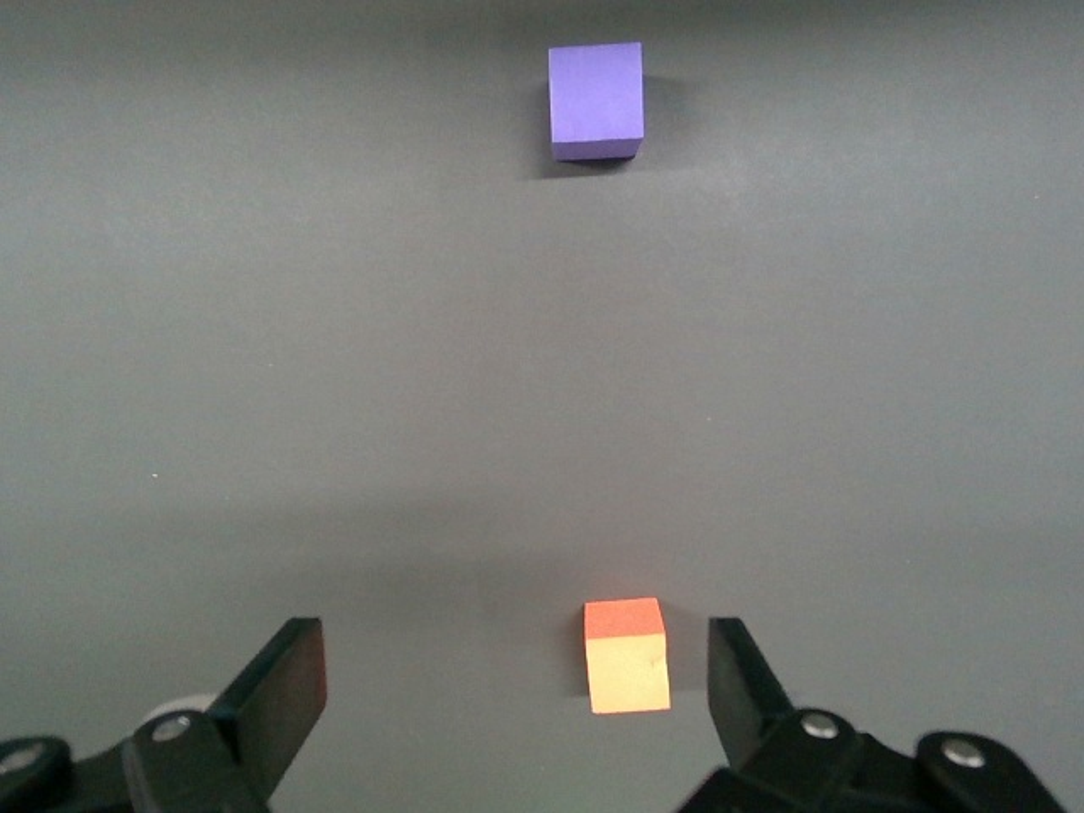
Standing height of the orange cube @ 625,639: 5.7 cm
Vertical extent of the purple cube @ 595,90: 6.0 cm
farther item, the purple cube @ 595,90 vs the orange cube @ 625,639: the orange cube
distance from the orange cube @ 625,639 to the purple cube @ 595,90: 39.0 cm
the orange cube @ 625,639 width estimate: 5.9 cm
